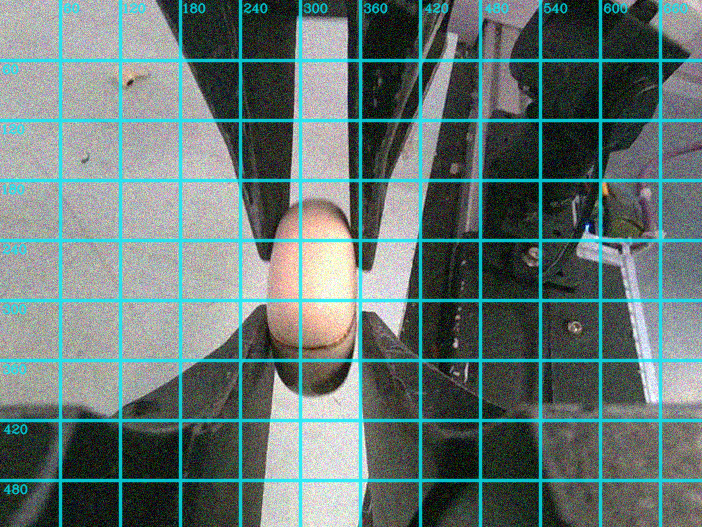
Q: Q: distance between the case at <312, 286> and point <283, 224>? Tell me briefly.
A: Looks like 23 mm.
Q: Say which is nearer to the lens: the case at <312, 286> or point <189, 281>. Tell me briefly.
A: The case at <312, 286> is closer.
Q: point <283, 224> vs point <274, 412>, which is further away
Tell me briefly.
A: It's point <274, 412>.
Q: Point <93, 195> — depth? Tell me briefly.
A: Somewhere near 315 mm.
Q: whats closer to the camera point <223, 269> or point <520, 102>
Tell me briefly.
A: The nearer one is point <223, 269>.
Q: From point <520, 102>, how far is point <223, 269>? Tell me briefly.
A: My estimate is 354 mm.
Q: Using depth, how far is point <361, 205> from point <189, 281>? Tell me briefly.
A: Roughly 195 mm.
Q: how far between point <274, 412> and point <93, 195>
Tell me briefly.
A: 198 mm
